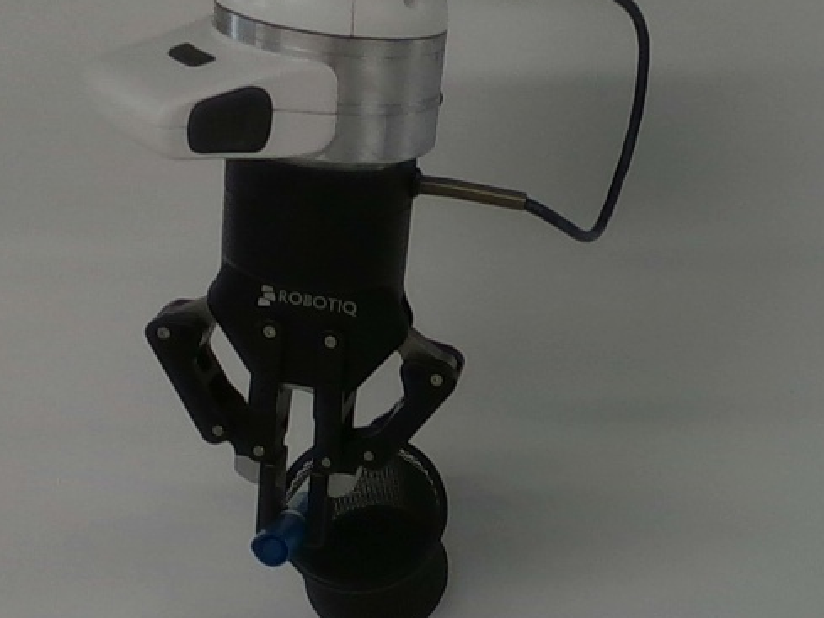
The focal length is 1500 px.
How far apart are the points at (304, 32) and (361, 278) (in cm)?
9.9
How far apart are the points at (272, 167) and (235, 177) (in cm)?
1.6
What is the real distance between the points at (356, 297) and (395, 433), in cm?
6.1
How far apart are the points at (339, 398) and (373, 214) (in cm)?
8.3
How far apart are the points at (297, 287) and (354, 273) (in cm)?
2.3
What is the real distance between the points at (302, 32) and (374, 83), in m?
0.031
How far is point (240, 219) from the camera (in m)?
0.582
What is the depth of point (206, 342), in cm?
62.9
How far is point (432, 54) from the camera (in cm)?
56.3
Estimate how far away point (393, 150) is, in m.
0.565
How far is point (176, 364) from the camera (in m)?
0.626
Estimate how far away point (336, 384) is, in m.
0.618
